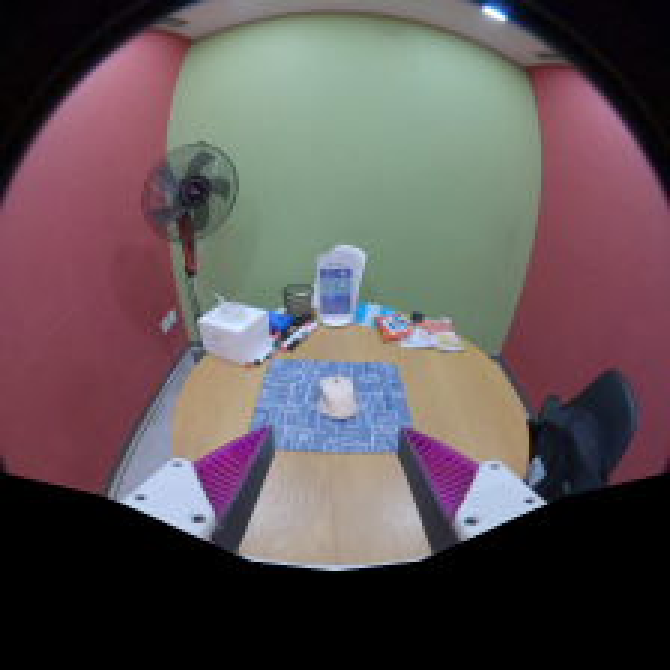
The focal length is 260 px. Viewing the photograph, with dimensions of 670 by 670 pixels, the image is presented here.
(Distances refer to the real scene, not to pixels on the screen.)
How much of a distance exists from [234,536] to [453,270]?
5.446ft

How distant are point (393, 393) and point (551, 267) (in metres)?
1.463

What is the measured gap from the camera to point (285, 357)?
2.074 feet

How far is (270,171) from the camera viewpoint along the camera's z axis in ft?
3.873

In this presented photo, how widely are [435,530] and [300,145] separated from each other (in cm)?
149.9

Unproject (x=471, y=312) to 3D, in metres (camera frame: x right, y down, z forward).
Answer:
(0.923, -0.147, 1.613)

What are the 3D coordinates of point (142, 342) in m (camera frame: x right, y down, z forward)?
(-1.115, 0.048, 1.202)

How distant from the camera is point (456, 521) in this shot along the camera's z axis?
6.3 centimetres

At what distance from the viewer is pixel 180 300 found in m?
1.597

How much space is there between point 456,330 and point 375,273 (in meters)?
0.715

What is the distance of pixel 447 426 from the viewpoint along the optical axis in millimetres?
460

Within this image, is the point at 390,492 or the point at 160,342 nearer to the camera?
the point at 390,492

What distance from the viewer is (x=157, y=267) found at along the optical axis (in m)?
1.276

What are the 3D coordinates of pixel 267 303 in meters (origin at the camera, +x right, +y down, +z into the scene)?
(-0.426, -0.193, 1.604)

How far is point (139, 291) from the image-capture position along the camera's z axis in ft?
3.724

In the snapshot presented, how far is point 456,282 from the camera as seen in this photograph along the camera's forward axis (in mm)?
1508

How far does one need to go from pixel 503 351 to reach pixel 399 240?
119.4 cm

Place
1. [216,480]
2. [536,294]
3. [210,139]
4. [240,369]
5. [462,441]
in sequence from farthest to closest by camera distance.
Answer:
1. [536,294]
2. [210,139]
3. [240,369]
4. [462,441]
5. [216,480]

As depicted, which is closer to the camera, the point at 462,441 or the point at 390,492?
the point at 390,492

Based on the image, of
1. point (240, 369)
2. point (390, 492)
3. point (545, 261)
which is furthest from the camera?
point (545, 261)

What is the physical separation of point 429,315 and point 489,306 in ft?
1.498

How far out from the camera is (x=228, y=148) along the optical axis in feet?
3.539

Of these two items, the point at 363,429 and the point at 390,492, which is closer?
the point at 390,492
